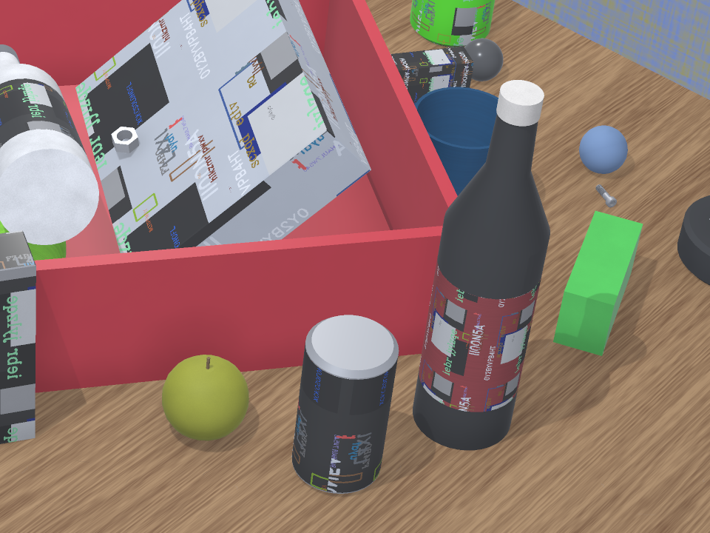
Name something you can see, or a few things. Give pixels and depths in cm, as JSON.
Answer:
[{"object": "can", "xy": [344, 403], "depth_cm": 145.3}, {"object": "ball", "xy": [603, 149], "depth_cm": 182.2}]

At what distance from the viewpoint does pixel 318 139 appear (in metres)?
1.556

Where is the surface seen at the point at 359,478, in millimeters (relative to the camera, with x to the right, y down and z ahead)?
(3, 153, 1505)

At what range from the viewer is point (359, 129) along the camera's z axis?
1821 millimetres

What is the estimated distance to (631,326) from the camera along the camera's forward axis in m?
1.695

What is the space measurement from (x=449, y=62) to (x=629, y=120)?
0.661 feet

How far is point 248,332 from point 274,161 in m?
0.130

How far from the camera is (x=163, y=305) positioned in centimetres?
154.0

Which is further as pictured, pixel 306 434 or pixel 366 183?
pixel 366 183

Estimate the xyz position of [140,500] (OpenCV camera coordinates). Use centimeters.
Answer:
(-15.4, 16.7, 149.0)

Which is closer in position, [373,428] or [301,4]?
[373,428]

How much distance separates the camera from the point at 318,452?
4.885 ft

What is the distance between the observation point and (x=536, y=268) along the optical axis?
1468 millimetres

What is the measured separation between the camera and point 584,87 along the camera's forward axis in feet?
6.412

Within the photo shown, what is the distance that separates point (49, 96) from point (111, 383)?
8.99 inches

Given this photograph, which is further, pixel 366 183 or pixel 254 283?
pixel 366 183

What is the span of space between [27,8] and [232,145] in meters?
0.298

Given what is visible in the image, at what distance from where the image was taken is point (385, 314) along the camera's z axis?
160.4 cm
